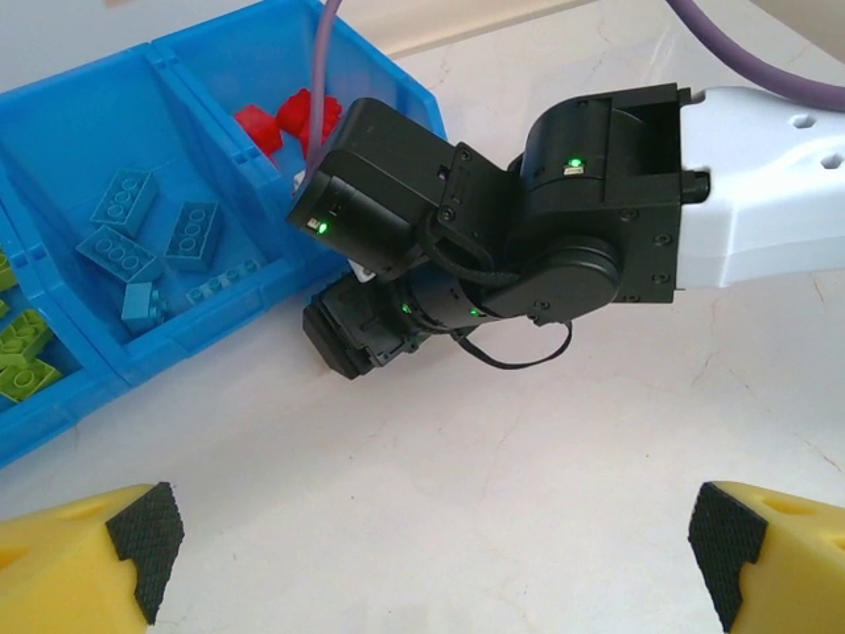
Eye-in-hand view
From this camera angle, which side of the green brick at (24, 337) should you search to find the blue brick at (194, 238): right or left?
right
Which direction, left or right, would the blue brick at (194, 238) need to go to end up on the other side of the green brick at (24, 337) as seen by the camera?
left
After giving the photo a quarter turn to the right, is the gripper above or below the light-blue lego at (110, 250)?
below
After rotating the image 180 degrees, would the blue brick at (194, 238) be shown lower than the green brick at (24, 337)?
yes
